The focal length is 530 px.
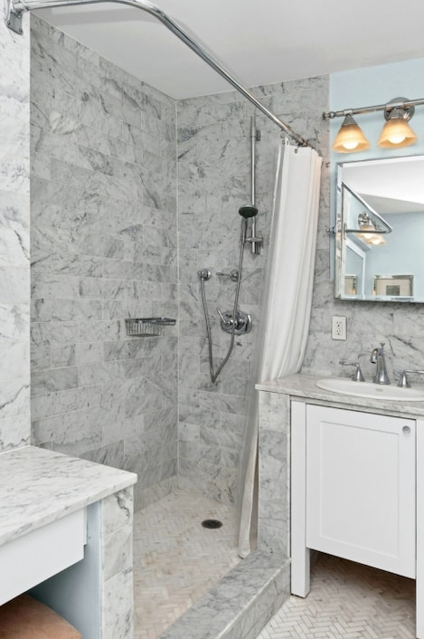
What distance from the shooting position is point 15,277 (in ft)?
4.99

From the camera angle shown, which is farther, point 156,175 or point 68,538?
point 156,175

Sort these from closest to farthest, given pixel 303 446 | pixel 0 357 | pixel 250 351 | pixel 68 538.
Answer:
1. pixel 68 538
2. pixel 0 357
3. pixel 303 446
4. pixel 250 351

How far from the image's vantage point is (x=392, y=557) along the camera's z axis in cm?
214

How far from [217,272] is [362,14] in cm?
155

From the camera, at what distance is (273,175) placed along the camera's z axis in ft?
9.68

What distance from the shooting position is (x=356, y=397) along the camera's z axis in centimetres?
222

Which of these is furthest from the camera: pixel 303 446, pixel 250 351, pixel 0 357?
pixel 250 351

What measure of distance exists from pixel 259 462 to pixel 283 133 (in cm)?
174

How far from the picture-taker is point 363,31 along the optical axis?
227 centimetres

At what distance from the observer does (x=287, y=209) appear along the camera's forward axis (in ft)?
8.30

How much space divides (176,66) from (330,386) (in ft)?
5.93

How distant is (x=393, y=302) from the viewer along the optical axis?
2619 millimetres

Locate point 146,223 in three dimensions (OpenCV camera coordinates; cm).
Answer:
(-37, -56, 303)

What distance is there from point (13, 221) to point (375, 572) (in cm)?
226

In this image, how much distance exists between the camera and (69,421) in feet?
8.43

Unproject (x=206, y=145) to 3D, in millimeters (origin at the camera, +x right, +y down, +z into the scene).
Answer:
(-33, -1053, 3156)

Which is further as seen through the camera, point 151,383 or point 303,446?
point 151,383

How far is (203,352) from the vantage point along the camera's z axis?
325 cm

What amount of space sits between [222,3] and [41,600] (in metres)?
2.16

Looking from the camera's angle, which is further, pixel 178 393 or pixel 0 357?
pixel 178 393

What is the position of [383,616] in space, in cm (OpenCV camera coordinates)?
(71, 123, 225)

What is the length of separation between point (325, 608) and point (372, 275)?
151 centimetres
